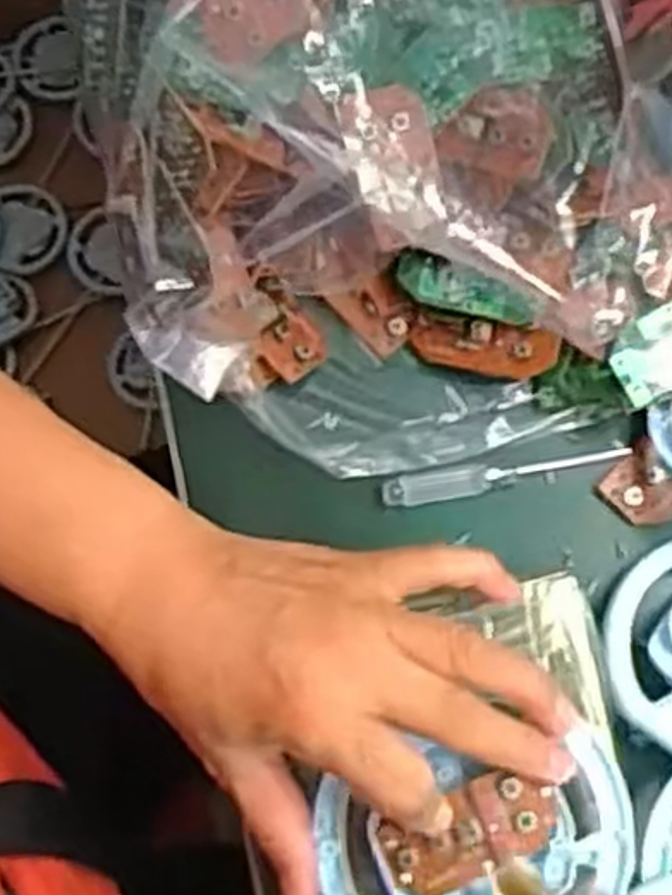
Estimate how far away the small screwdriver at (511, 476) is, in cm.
47.2
